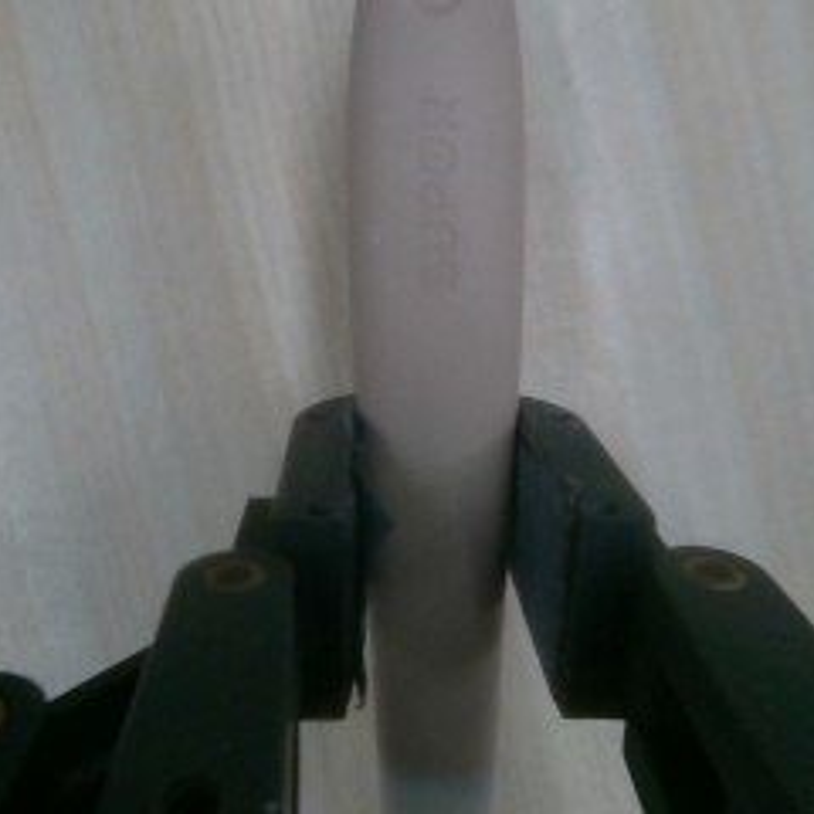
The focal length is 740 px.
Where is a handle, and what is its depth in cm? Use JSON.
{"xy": [435, 340], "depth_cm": 8.5}
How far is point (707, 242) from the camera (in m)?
0.126
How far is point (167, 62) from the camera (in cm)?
12.3
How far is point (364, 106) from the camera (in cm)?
8.3
